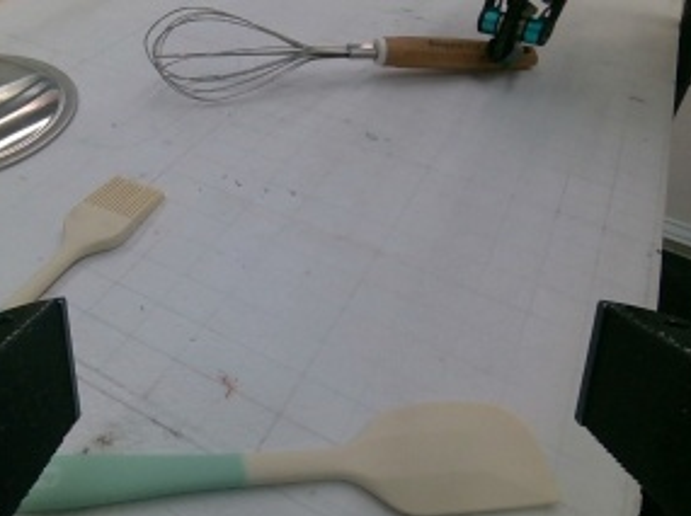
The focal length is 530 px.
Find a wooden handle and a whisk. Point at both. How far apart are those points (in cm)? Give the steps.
Wooden handle: pixel (457, 54), depth ≈ 35.9 cm
Whisk: pixel (197, 71), depth ≈ 36.6 cm
Offset in the image plane ≈ 17.9 cm
Depth offset = 36.6 − 35.9 = 0.7 cm
Total distance = √(offset in the image plane² + depth offset²) = √(17.9² + 0.7²) = 17.9 cm
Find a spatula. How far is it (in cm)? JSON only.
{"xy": [447, 459], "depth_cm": 18.6}
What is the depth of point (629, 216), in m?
0.28
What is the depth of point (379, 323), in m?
0.23
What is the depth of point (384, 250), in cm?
25.6
